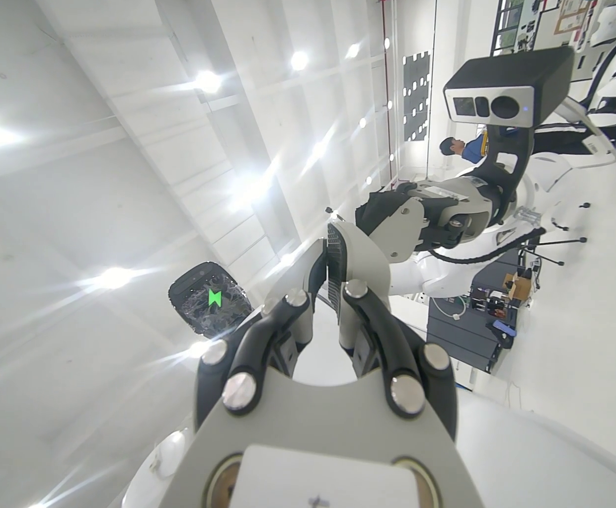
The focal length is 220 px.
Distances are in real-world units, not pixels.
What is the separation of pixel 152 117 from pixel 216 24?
5.614 ft

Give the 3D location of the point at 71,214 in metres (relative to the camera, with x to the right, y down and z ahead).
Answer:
(-3.083, -0.544, 3.128)

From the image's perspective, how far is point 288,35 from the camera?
369.4cm

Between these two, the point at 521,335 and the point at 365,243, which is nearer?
the point at 365,243

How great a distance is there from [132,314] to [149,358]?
0.867m

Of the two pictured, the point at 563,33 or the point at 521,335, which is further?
the point at 521,335

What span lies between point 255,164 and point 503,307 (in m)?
5.476

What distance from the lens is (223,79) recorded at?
12.106ft

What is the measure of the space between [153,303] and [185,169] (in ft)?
7.531

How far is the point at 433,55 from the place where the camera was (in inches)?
201.88

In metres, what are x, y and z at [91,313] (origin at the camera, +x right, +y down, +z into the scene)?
(-2.995, 0.803, 3.422)

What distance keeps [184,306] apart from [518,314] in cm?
521.7

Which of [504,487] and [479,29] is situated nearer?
[504,487]

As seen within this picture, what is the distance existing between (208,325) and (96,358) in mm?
4313

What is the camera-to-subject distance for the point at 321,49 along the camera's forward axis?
424.0 centimetres

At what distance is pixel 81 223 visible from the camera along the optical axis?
10.552ft

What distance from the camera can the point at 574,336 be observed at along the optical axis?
1920 mm

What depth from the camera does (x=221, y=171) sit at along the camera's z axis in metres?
3.983

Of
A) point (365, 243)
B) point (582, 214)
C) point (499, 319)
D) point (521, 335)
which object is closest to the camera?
point (365, 243)

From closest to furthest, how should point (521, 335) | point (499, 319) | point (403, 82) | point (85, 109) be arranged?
point (85, 109)
point (521, 335)
point (499, 319)
point (403, 82)

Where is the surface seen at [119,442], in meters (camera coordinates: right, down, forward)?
(-3.042, 3.041, 4.134)

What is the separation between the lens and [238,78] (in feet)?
11.659

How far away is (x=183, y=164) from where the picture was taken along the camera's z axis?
3599 mm
